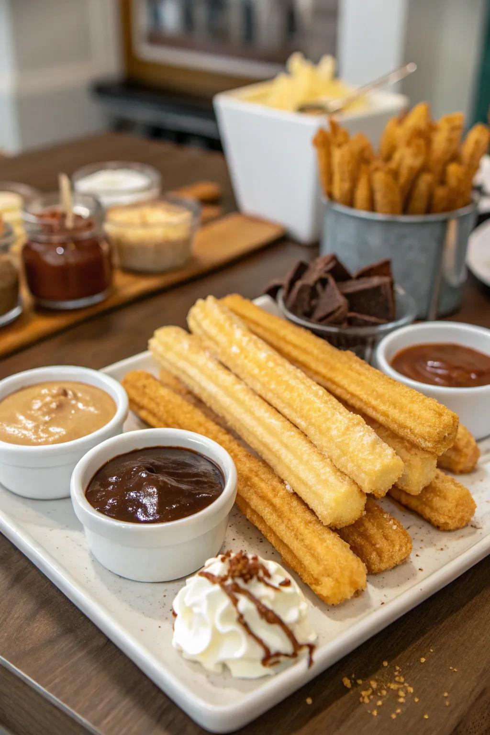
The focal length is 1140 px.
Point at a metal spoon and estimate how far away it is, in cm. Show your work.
Location: (358, 92)
Edge pixels: (298, 111), (416, 67)
Size in pixels = sqrt((416 - 298)^2 + (111 - 67)^2) = 126 px
Actual size ≈ 10.1 cm
Distance = focal length * actual size / size in pixels = 1140 * 10.1 / 126 = 91.4 cm
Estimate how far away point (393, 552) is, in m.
0.598
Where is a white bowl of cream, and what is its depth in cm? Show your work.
Location: (118, 182)
Edge pixels: (72, 179), (161, 183)
Size in pixels = sqrt((161 - 72)^2 + (183 - 179)^2) = 89 px
Actual size ≈ 7.6 cm
Distance = focal length * actual size / size in pixels = 1140 * 7.6 / 89 = 97.3 cm
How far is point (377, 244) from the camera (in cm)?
79.4
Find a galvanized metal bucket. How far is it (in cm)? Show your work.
Location: (407, 250)
Edge pixels: (323, 221), (466, 271)
Size in pixels = sqrt((466 - 323)^2 + (271 - 221)^2) = 151 px
Actual size ≈ 10.6 cm
Distance = focal length * actual size / size in pixels = 1140 * 10.6 / 151 = 80.0 cm
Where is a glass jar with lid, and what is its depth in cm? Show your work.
Location: (66, 252)
Edge pixels: (56, 192), (75, 308)
Size in pixels = sqrt((75 - 56)^2 + (308 - 192)^2) = 118 px
Actual size ≈ 8.5 cm
Distance = focal length * actual size / size in pixels = 1140 * 8.5 / 118 = 82.1 cm
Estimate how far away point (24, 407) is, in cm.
65.6
